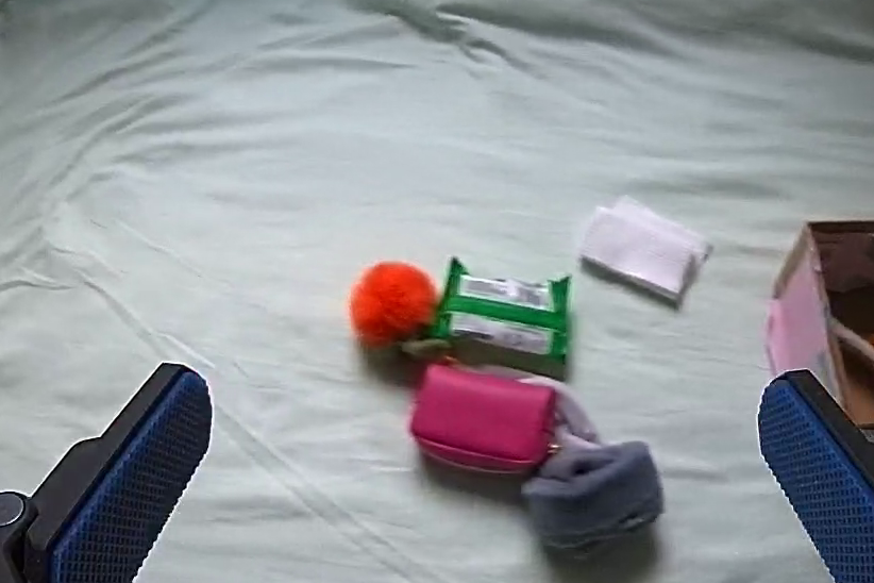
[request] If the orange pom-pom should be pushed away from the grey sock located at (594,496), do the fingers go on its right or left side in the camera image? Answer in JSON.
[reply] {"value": "right"}
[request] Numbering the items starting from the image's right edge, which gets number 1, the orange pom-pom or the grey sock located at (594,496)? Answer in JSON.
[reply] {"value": "the grey sock"}
